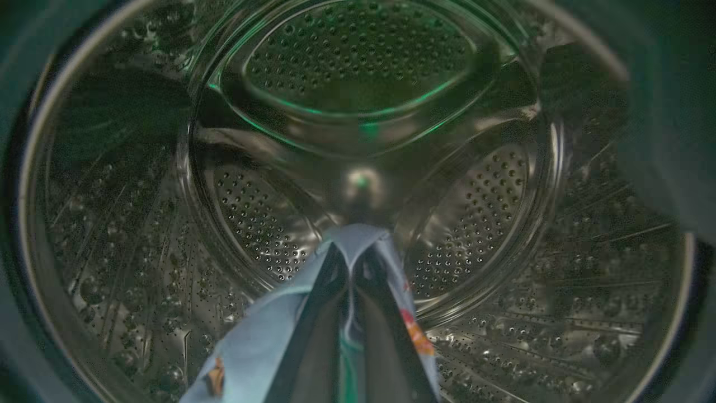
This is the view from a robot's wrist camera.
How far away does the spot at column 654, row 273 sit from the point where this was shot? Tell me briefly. The distance between the lens and the spot at column 654, row 273 is 25 cm.
